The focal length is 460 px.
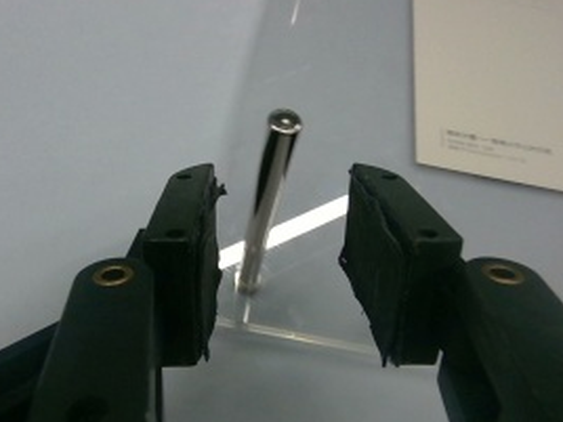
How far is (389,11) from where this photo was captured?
219 mm

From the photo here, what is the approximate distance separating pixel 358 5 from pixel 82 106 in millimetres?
135

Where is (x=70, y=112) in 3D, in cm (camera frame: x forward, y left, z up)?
(16.0, 7.6, 3.6)

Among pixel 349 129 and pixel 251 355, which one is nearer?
pixel 251 355

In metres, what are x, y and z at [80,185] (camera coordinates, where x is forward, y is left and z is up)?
(0.144, 0.065, 0.008)

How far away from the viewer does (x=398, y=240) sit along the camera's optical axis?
8.3 centimetres

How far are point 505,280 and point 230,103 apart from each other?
0.410 ft

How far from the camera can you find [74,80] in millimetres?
169

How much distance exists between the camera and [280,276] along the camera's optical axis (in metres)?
0.136

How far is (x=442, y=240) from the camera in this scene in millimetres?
77

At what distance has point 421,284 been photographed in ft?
0.258

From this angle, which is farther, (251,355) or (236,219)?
(236,219)

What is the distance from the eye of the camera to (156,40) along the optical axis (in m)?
0.188

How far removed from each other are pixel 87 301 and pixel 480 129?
0.535 ft

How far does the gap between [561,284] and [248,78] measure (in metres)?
0.131

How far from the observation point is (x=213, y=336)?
123 mm

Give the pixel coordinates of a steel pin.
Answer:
(267, 198)

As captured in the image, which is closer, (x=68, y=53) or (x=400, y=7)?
(x=68, y=53)
